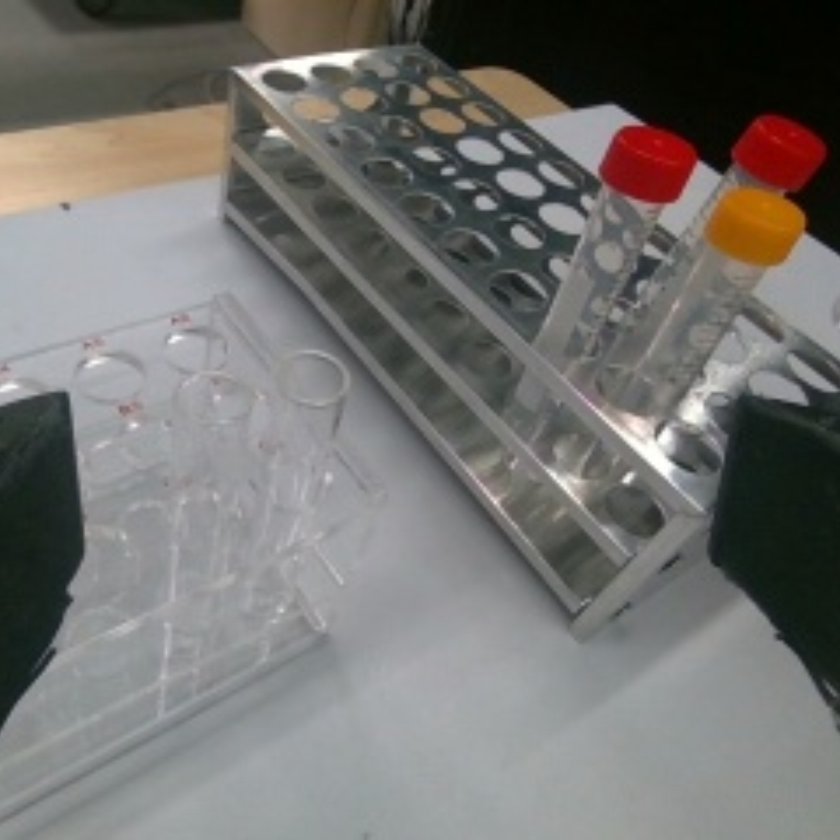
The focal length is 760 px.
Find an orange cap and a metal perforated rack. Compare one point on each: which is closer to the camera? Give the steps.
Orange cap: at (754, 229), depth: about 18.4 cm
Metal perforated rack: at (407, 201), depth: about 26.5 cm
Depths: 18.4 < 26.5
Closer: orange cap
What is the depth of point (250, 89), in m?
0.300
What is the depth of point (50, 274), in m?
0.313
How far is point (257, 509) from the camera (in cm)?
17.0
